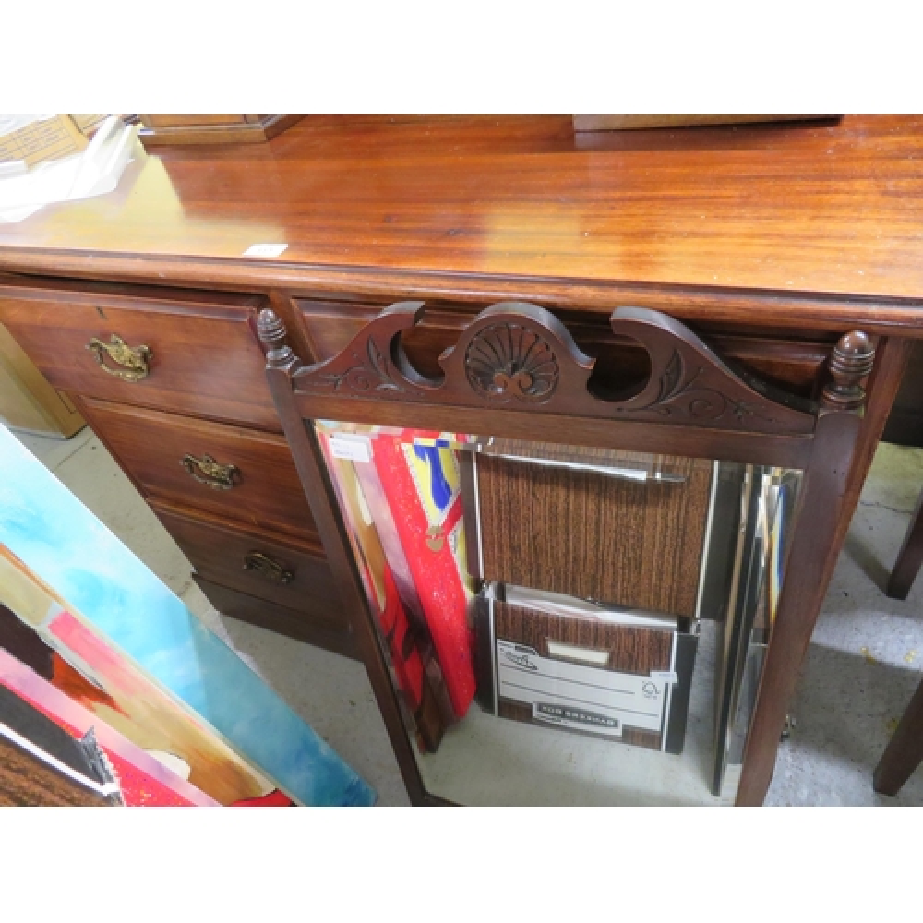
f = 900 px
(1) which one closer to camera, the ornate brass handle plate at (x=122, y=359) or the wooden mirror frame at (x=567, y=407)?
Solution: wooden mirror frame
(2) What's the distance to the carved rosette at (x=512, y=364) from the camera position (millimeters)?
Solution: 783
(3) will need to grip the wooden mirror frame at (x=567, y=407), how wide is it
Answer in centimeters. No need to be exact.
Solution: 52
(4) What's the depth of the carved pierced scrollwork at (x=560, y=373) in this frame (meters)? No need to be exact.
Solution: 0.77
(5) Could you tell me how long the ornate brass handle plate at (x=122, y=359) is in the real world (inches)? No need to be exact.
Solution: 3
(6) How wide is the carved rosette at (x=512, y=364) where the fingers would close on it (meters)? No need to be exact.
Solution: 0.08
